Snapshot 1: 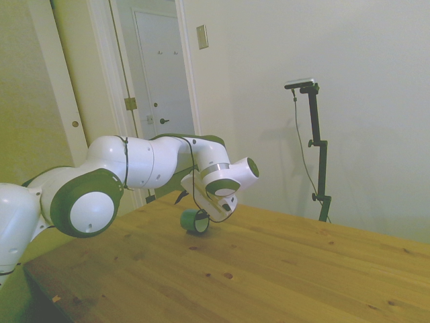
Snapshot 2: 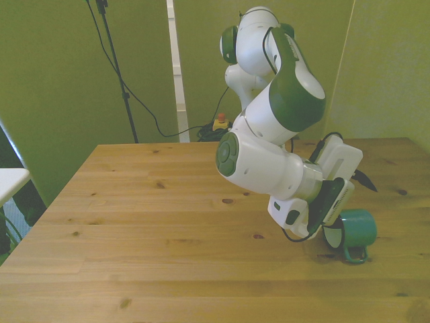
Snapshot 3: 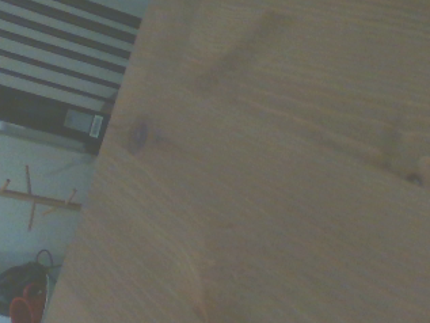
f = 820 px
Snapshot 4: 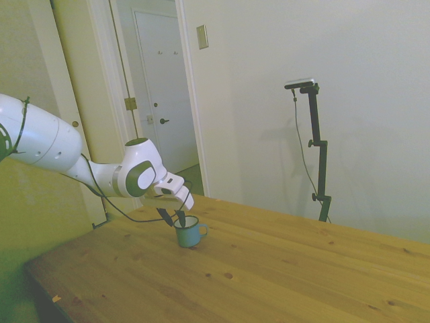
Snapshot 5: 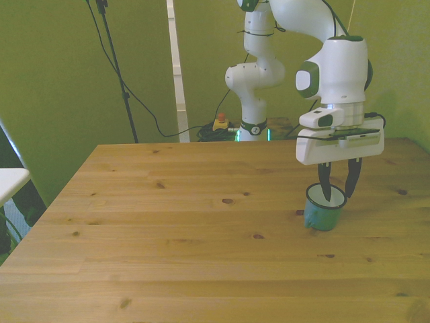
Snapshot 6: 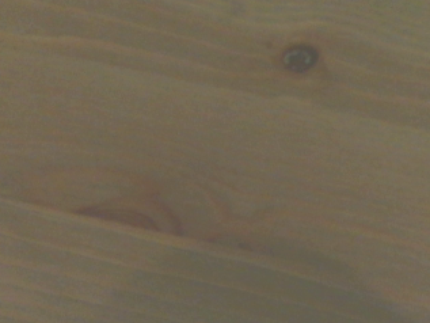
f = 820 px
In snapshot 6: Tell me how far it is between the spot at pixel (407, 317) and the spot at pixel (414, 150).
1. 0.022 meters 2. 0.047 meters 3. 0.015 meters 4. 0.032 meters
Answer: 2
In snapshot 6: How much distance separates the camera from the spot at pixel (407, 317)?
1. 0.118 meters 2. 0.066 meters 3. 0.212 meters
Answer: 3
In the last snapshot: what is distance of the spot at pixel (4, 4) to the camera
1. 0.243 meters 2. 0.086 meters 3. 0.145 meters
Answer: 1
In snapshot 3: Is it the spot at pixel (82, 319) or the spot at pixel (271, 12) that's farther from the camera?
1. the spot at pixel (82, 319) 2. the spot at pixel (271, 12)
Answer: 1
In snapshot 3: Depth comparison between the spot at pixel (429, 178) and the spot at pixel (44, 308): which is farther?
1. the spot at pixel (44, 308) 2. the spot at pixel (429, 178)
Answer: 1
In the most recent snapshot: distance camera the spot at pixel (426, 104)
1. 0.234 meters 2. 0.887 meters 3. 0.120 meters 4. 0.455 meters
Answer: 1
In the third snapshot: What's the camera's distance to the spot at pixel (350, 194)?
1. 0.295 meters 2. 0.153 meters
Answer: 1
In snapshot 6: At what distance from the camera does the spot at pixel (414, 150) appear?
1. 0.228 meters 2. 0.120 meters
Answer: 1
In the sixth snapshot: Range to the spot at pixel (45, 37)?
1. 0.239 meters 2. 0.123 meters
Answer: 1
